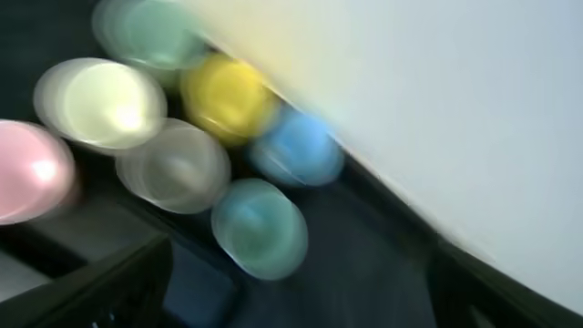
Cutting the photo along a vertical line between the stored yellow cup near (x=230, y=99) and the pink cup near (x=37, y=167), which half, left or right, would the pink cup near (x=37, y=167) end up in?
=> left
Which of the two gets the smaller horizontal pixel coordinate, the stored yellow cup near (x=230, y=99) or the pink cup near (x=37, y=167)?
=> the pink cup
If fog creeps into the image from the top edge, which of the stored yellow cup near (x=230, y=99) or the pink cup near (x=37, y=167) is swallowed first?
=> the stored yellow cup
